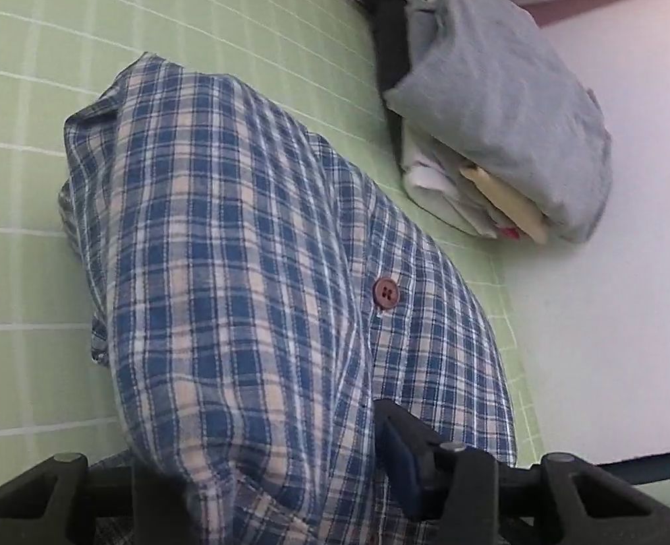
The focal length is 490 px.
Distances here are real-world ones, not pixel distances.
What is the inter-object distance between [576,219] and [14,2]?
61.6 centimetres

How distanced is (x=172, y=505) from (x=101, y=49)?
0.30 metres

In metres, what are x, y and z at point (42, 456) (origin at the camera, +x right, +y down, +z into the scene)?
(-0.128, 0.079, 0.177)

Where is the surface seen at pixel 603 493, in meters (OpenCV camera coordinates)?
(0.053, 0.042, 0.079)

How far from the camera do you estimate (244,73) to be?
38.1 cm

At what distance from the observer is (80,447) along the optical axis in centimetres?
19.3

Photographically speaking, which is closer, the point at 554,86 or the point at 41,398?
the point at 41,398

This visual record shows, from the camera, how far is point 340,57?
0.54 m

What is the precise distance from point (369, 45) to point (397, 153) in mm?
179

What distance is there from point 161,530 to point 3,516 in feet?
0.11

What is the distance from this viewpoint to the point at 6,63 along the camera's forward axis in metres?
0.21

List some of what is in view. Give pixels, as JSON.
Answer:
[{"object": "blue plaid shirt", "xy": [252, 253]}, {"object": "dark red button", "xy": [387, 290]}]

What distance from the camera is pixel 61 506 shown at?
6.8 cm

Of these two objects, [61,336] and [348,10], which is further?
[348,10]

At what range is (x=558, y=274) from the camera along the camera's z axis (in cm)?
69.1

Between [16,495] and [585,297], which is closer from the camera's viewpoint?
[16,495]

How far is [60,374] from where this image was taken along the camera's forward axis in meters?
0.20

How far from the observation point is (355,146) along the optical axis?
49.2 cm
